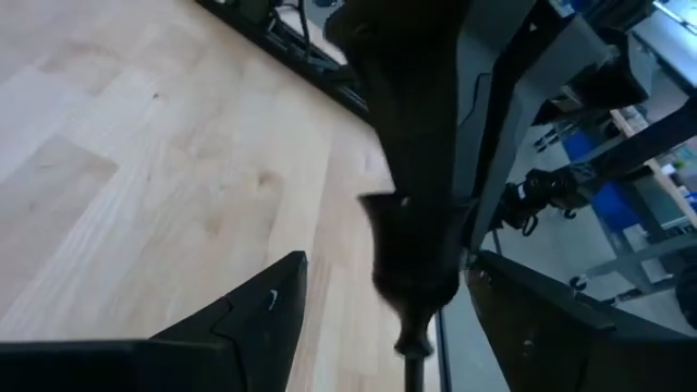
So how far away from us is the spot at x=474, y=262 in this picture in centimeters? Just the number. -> 10.3
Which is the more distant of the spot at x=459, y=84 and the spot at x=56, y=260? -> spot at x=56, y=260
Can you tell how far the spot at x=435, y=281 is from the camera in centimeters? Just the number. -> 9.2
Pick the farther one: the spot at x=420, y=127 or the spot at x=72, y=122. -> spot at x=72, y=122
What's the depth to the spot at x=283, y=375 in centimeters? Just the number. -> 8.4
